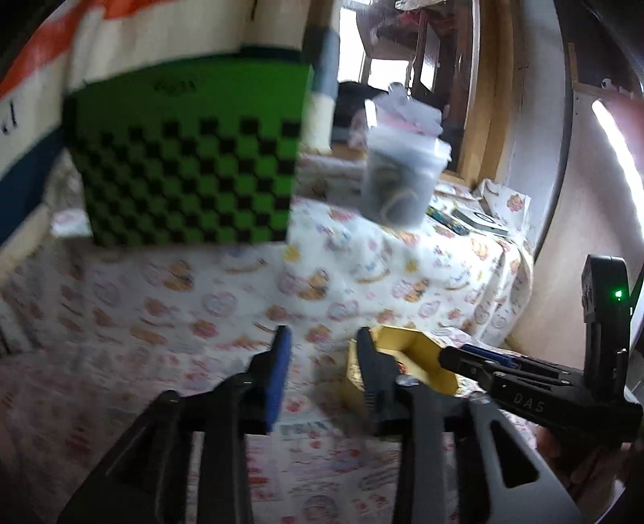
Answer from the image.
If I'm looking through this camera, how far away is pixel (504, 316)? 37.4 cm
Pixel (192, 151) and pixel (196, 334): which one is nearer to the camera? pixel (192, 151)
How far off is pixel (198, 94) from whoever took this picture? 11.0 cm
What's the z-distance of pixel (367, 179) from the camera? 25.3 cm
